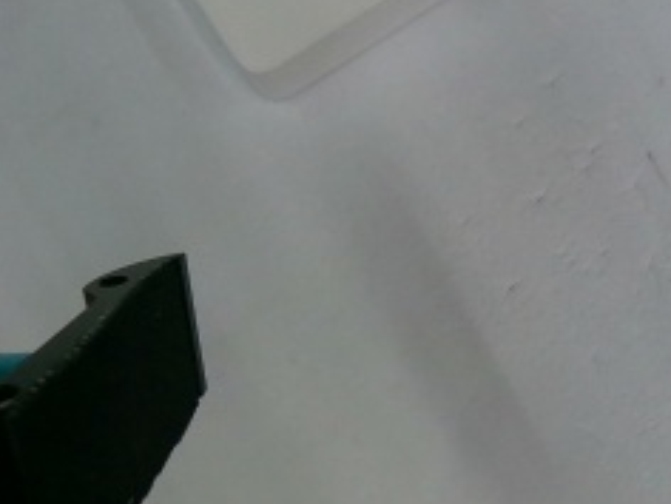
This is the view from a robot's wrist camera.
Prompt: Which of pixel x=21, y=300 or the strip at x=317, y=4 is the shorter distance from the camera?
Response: Closer: the strip at x=317, y=4

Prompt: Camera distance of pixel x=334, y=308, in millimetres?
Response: About 220 millimetres.

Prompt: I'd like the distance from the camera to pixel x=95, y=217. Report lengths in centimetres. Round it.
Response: 23 centimetres or so.

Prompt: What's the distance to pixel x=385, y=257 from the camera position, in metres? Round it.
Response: Looks like 0.22 metres.

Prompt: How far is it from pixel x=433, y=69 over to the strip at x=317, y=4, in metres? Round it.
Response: It's about 0.05 metres.

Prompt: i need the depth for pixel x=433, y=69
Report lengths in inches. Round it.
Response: Maybe 9 inches.

